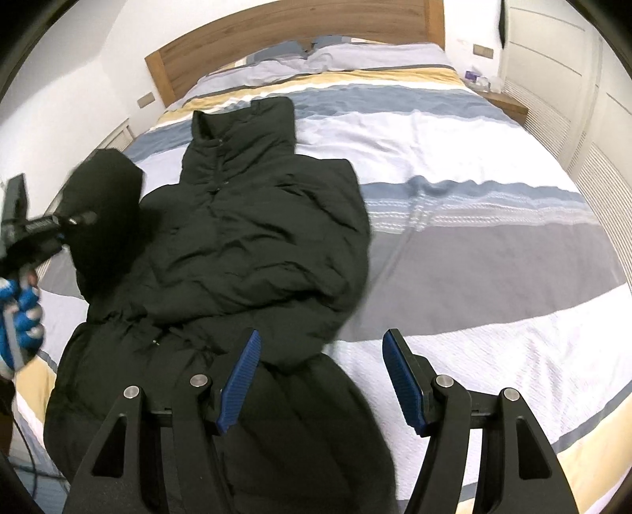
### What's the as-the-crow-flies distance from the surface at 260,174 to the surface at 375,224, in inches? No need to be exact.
8 inches

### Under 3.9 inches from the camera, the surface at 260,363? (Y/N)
N

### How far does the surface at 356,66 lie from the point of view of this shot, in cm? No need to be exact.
82 centimeters

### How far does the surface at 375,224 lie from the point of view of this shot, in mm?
337 millimeters

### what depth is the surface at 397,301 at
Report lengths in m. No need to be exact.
0.27 meters

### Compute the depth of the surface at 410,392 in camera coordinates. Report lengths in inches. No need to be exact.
3 inches

